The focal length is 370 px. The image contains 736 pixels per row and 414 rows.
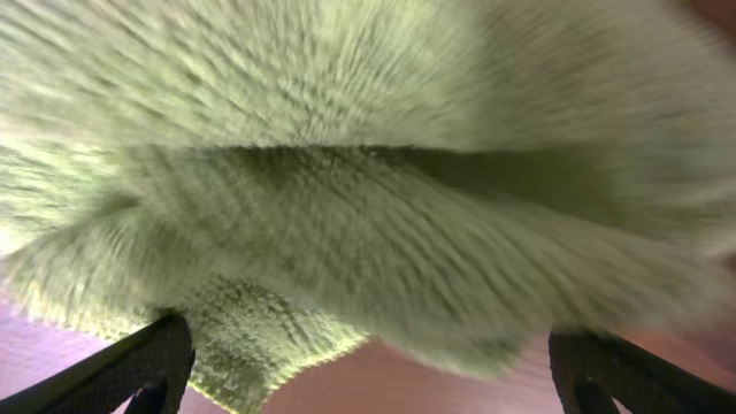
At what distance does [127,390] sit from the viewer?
71mm

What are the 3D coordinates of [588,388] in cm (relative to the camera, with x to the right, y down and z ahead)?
(4.9, 4.0, 8.2)

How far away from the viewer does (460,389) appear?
141mm

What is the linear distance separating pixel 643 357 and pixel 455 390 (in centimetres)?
8.5

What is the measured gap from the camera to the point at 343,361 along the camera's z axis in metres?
0.128

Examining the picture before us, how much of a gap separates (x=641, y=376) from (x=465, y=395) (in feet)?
0.291

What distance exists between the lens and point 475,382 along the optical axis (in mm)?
140

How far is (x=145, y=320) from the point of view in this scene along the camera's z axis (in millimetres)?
97

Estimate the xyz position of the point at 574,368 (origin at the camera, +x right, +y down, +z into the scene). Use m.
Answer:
(0.048, 0.037, 0.085)

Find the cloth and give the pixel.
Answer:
(368,197)

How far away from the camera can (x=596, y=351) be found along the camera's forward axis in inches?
2.99

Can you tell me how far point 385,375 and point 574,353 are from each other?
0.227ft

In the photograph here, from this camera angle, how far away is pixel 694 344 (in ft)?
0.491

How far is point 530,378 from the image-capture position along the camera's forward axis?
0.144 meters
